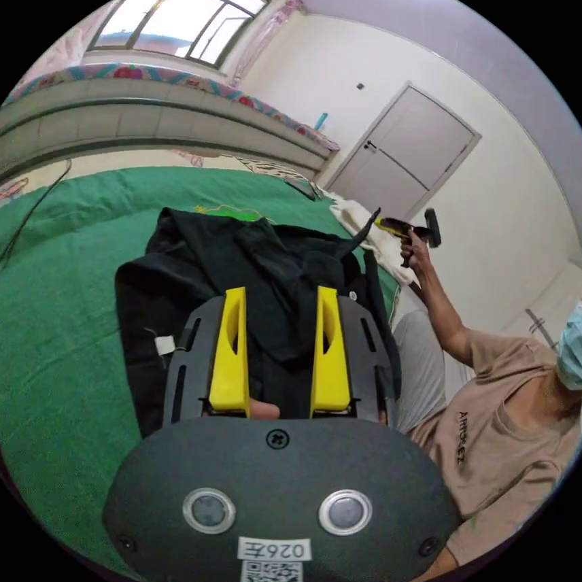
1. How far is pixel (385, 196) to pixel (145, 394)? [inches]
101.2 in.
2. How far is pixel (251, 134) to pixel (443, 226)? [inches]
81.8 in.
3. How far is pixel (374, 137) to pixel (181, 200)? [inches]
97.8 in.
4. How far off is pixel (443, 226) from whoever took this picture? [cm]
163.8 cm.
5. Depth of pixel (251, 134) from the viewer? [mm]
1106 mm.
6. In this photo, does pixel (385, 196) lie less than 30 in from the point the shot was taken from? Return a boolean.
False
